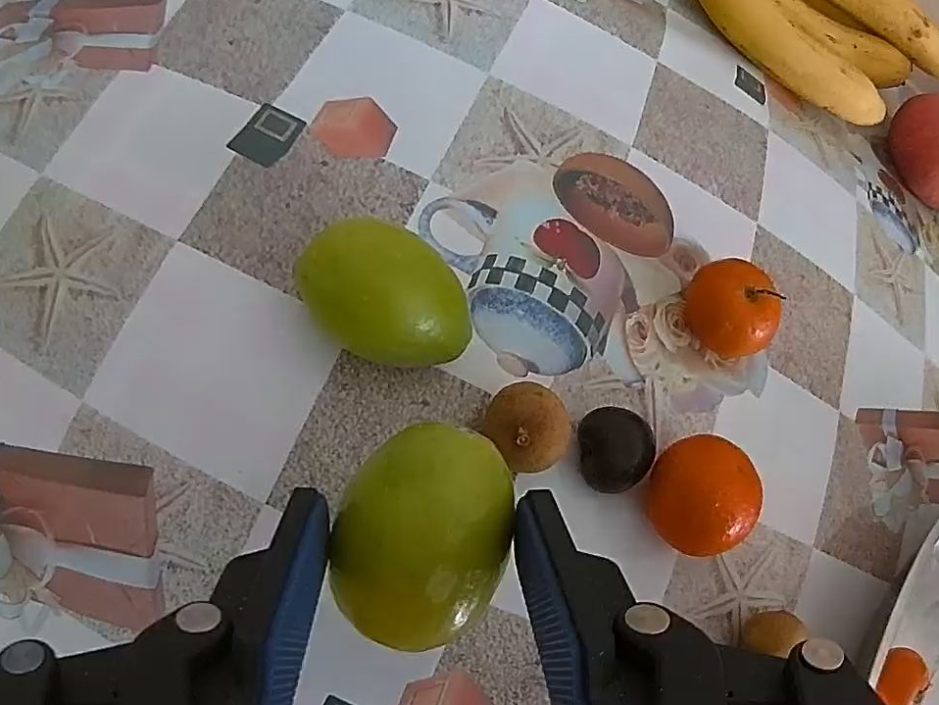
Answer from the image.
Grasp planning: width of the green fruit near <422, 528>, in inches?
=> That'd be about 1.4 in.
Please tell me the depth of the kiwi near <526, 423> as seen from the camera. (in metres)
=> The kiwi near <526, 423> sits about 0.167 m away.
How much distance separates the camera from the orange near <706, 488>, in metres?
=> 0.162 m from the camera.
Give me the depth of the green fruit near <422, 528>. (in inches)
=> Depth: 4.2 in.
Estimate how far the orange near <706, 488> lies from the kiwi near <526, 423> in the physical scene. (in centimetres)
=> ~5.9 cm
